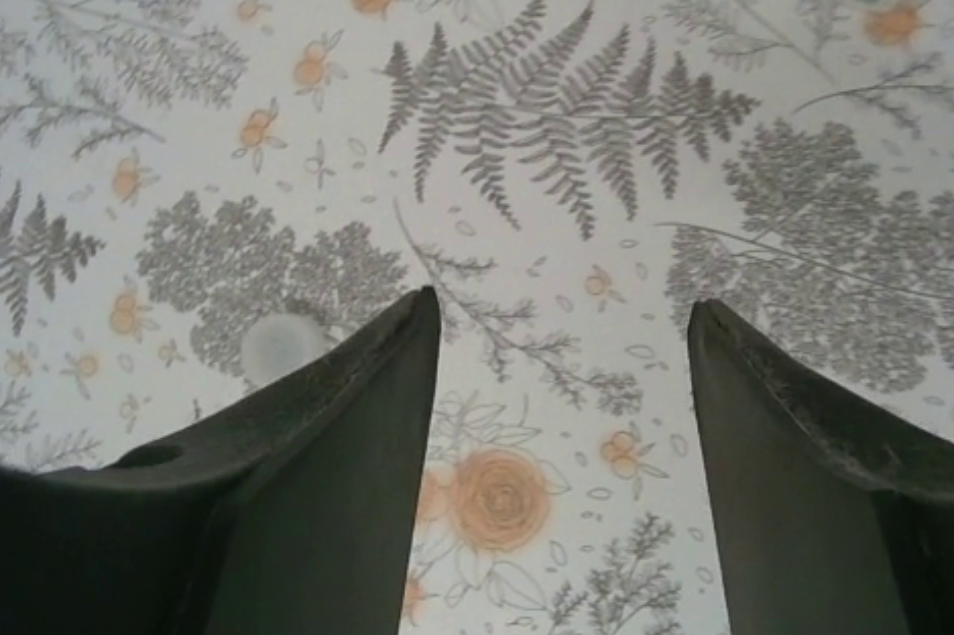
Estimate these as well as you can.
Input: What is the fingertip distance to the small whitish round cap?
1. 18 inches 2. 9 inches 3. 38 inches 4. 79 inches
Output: 2
